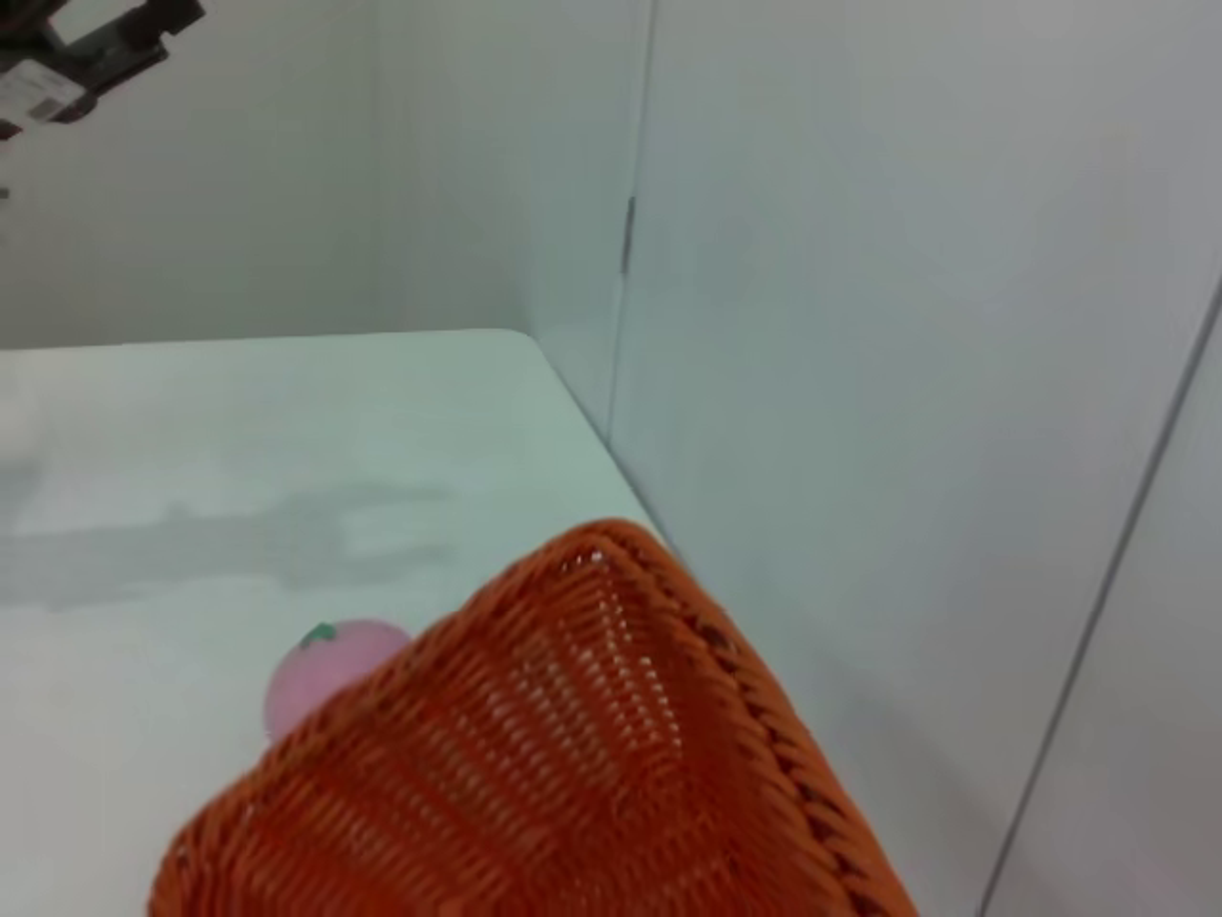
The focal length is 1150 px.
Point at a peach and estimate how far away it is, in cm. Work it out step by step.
Pixel: (316, 673)
Opposite edges: (263, 708), (382, 621)
Size in the image = √((382 − 263)² + (708 − 621)²) = 147 px
Actual size ≈ 5.9 cm
Depth = focal length × actual size / size in the image = 1150 × 5.9 / 147 = 46.2 cm
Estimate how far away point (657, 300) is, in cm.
64.2
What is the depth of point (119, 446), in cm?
69.8
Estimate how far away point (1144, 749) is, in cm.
33.5
